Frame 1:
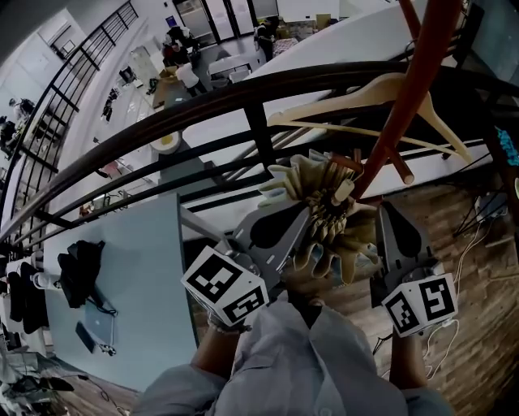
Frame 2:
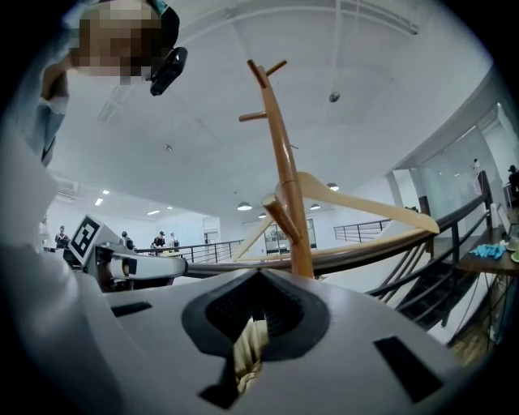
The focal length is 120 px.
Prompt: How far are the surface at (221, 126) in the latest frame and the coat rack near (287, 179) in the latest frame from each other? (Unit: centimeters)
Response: roughly 302 centimeters

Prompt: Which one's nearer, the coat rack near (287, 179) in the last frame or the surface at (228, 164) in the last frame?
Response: the coat rack near (287, 179) in the last frame

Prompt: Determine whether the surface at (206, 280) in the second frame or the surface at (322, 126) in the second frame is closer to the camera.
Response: the surface at (206, 280) in the second frame

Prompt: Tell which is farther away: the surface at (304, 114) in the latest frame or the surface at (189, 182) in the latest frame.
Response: the surface at (189, 182) in the latest frame

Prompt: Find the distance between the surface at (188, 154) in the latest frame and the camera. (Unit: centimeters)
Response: roughly 296 centimeters

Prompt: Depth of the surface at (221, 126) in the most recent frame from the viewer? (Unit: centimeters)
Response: roughly 240 centimeters

